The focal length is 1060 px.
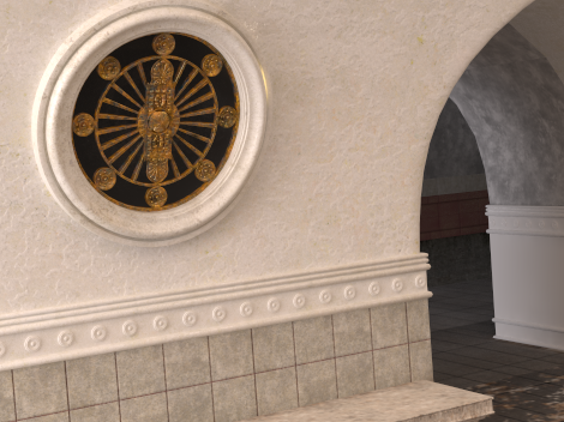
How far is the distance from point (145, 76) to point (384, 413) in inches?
84.1

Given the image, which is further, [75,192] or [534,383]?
[534,383]

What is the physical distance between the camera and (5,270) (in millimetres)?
4942

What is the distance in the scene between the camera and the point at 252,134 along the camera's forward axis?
5363 millimetres

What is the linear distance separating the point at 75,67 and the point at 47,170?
50 cm

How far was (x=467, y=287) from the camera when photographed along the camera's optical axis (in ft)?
42.9

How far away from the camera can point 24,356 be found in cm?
500

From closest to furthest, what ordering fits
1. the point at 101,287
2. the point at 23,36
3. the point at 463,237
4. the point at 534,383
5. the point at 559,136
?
1. the point at 23,36
2. the point at 101,287
3. the point at 534,383
4. the point at 559,136
5. the point at 463,237

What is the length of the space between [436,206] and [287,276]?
11.0 m

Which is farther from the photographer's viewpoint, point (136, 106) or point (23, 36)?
point (136, 106)

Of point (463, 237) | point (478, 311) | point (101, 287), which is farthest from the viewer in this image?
point (463, 237)

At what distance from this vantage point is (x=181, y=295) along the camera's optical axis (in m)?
5.38

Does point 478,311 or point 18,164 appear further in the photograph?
point 478,311

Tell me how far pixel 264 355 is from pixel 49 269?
1.26 meters

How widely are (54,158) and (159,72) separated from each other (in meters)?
0.64

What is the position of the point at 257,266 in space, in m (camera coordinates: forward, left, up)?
(5.60, 0.13, -0.29)

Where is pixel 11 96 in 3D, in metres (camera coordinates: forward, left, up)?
(4.77, 1.20, 0.51)

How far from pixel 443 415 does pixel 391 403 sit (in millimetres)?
311

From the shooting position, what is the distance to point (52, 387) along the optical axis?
507 cm

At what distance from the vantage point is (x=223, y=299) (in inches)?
216

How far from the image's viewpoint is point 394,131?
19.3ft

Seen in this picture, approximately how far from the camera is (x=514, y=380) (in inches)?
318

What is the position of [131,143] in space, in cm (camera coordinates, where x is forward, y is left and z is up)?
(510, 72, 32)
